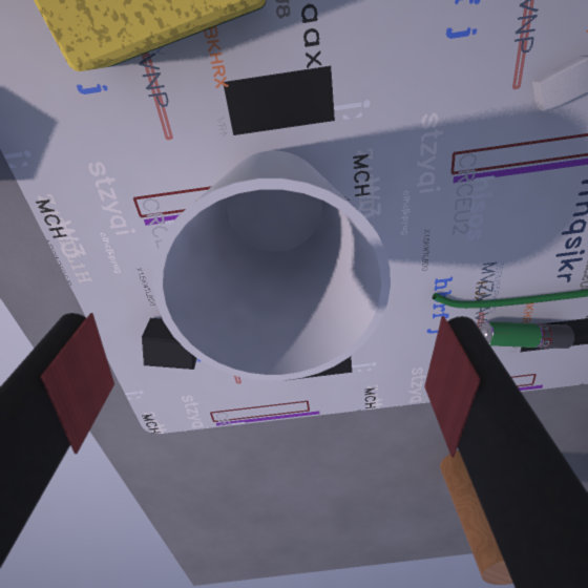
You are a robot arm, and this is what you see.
What's the distance to the cylinder at pixel x=474, y=522 from the camera position? I need it in centimetres.
Answer: Around 26.9 cm.
Estimate the camera's range to the battery at pixel x=528, y=335. I need it in centimetres.
Answer: Around 23.1 cm.
What's the distance from my viewpoint to the block at pixel x=164, y=348? I need it in centimetres.
Answer: Around 21.7 cm.
How far does the cup at pixel x=271, y=272 lie from the point of view of this shot? I need it in centimetres.
Answer: Around 19.3 cm.
Please report the distance between the lens and the spot at pixel x=20, y=557. I need it in centimetres.
Answer: Around 167.2 cm.
Hey, which is nearer the camera, the plug at pixel x=562, y=84 or the spot at pixel x=439, y=570?
Answer: The plug at pixel x=562, y=84.
